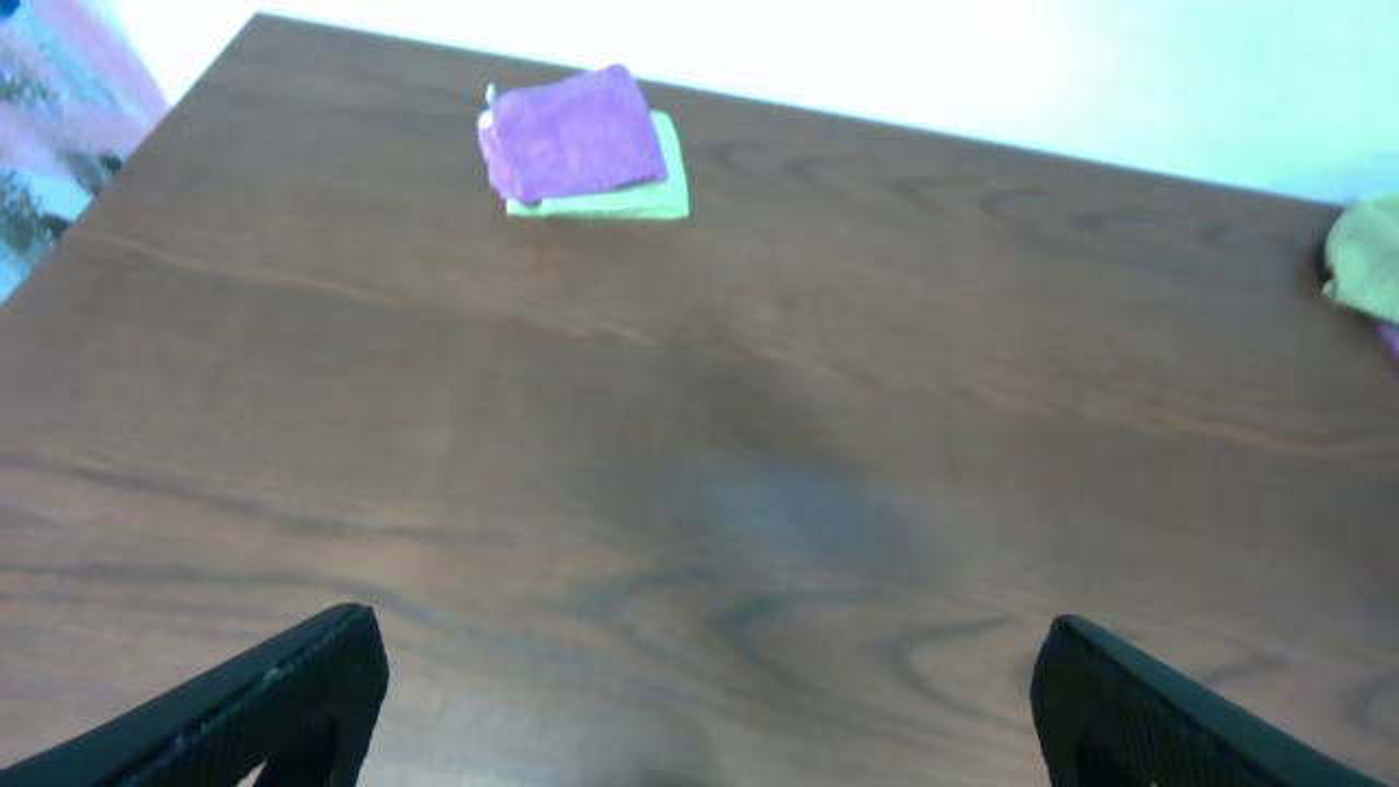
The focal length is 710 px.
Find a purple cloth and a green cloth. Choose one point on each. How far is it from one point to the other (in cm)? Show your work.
Purple cloth: pixel (571, 143), depth ~ 64.3 cm
Green cloth: pixel (1362, 241), depth ~ 69.0 cm
Offset across the image ~ 77.1 cm
Depth offset = 69.0 - 64.3 = 4.7 cm
Total distance = sqrt(offset across the image**2 + depth offset**2) = sqrt(77.1**2 + 4.7**2) = 77.2 cm
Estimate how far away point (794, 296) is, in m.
0.638
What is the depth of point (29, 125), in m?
0.783
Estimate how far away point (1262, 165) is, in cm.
79.7
